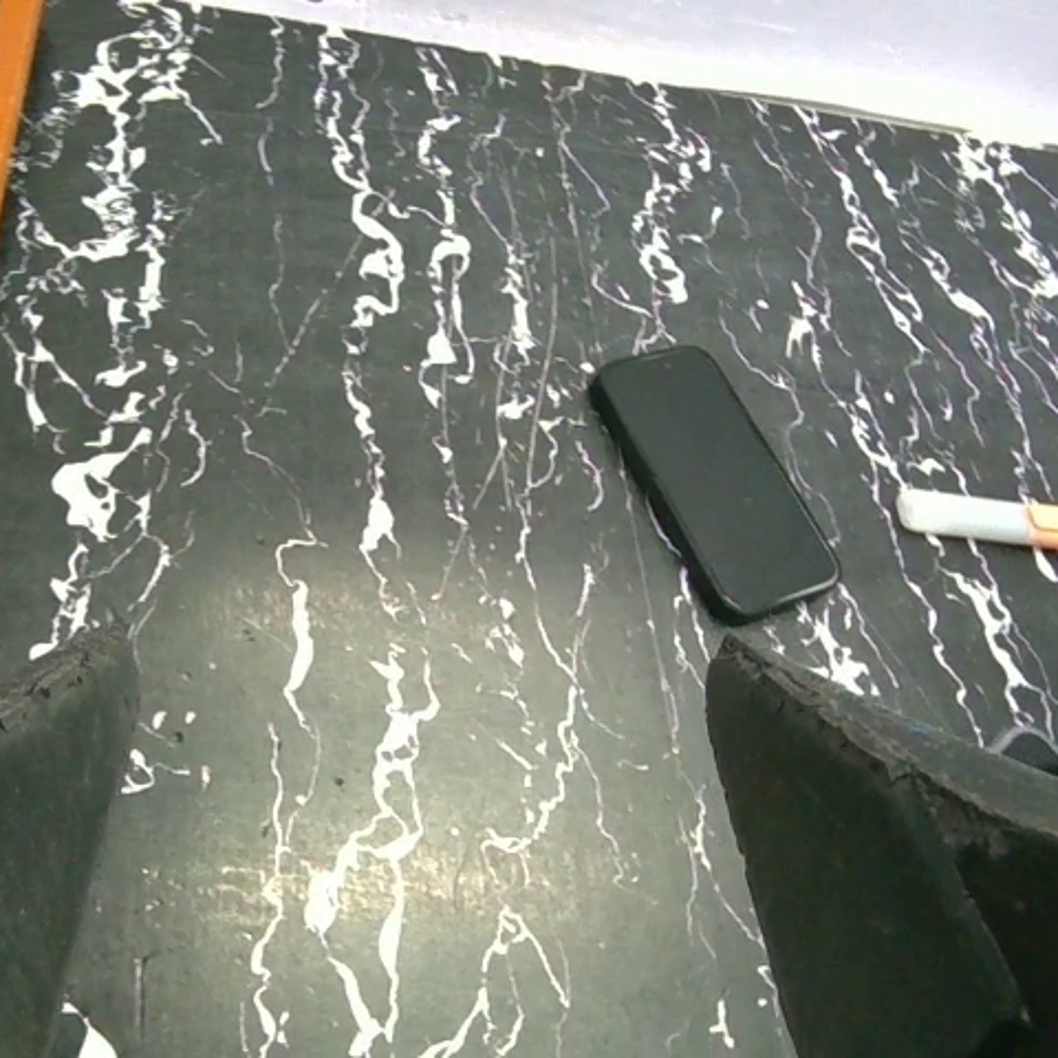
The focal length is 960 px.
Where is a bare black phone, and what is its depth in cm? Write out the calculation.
Location: (708, 472)
Endpoints: (641, 355), (785, 605)
Apparent size = sqrt((785 - 641)^2 + (605 - 355)^2) = 289 px
Actual size ≈ 14.9 cm
Depth = focal length * actual size / apparent size = 960 * 14.9 / 289 = 49.5 cm
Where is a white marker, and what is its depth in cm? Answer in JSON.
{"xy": [1045, 527], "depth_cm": 50.9}
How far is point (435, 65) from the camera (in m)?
0.60
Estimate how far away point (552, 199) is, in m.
0.56
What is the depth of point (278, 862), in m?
0.35
